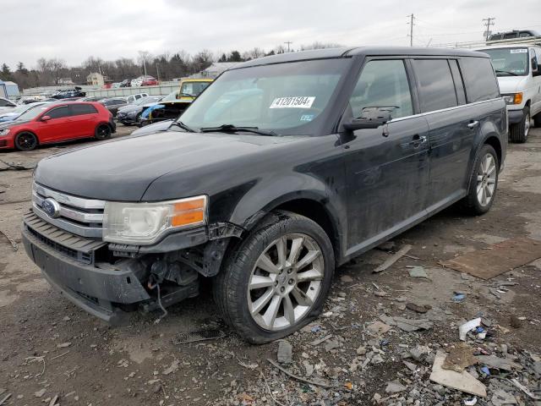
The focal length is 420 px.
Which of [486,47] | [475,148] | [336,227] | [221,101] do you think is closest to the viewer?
[336,227]

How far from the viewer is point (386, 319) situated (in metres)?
2.92

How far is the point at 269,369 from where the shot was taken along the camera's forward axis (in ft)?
8.18

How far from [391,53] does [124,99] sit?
30.2 metres

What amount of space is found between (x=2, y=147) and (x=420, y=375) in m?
15.0

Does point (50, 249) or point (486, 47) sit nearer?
point (50, 249)

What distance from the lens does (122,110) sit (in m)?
23.1

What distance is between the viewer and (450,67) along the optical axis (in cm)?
429

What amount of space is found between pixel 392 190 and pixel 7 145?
1410 cm

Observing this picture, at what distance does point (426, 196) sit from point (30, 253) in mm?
3241

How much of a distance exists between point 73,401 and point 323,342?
151cm

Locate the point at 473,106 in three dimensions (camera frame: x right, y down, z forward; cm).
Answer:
(220, -105, 452)

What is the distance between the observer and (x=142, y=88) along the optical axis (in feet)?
171

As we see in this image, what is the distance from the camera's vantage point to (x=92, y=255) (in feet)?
7.40

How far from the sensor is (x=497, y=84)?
5285 mm

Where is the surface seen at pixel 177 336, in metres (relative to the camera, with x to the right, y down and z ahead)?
(-0.63, 0.91, 2.87)

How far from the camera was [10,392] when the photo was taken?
2.43m

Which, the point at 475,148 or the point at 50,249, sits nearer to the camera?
the point at 50,249

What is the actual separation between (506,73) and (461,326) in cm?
905

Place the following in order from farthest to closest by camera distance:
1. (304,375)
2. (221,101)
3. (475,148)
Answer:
1. (475,148)
2. (221,101)
3. (304,375)

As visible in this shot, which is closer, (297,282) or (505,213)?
(297,282)

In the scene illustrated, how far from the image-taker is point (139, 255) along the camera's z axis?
2180mm

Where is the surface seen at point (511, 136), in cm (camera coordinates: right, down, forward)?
(585, -161, 1013)
